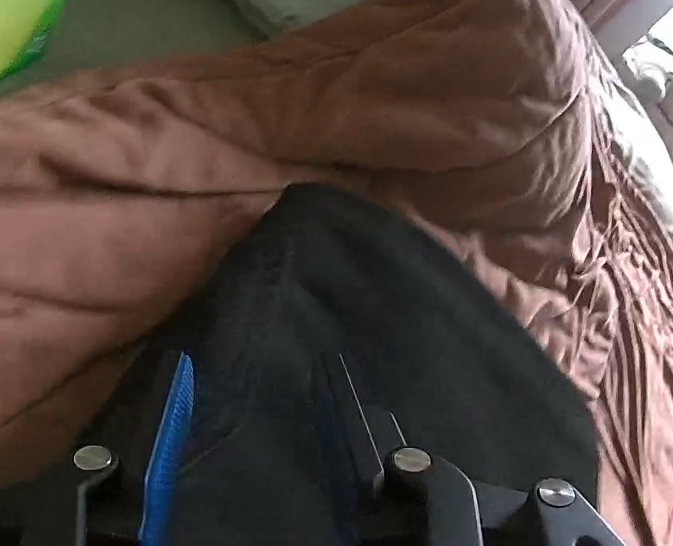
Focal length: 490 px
distance from camera to the spot at pixel (623,374): 47.2 centimetres.
the spot at pixel (632,334) distance from viewpoint: 51.2 centimetres.
depth separation the spot at pixel (183,543) to the spot at pixel (664,216): 76.0 centimetres.
the spot at pixel (585,140) to the spot at pixel (224,403) depth separation: 22.8 centimetres.
distance from camera to the spot at pixel (388,386): 19.6 centimetres.
